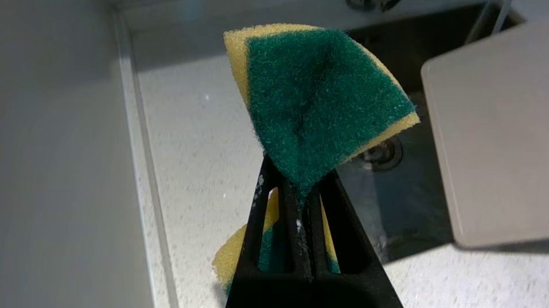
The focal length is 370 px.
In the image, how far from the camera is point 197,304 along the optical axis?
0.352m

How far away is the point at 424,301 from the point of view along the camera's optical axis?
0.365 m

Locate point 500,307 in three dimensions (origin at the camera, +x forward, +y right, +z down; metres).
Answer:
(0.364, 0.223, 0.152)

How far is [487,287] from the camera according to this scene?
0.375 meters

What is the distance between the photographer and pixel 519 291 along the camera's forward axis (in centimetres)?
37.3

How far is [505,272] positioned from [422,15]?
0.455m

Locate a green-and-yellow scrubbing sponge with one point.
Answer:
(316,94)

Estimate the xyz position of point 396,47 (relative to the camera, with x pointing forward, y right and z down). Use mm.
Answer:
(694, 220, -193)

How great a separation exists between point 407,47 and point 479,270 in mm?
449

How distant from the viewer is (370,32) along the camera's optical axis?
2.138 ft

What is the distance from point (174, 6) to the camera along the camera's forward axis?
0.603m

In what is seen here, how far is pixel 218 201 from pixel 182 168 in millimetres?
64

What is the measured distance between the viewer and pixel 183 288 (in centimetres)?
36.1

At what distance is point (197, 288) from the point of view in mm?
360

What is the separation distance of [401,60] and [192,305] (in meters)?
0.582
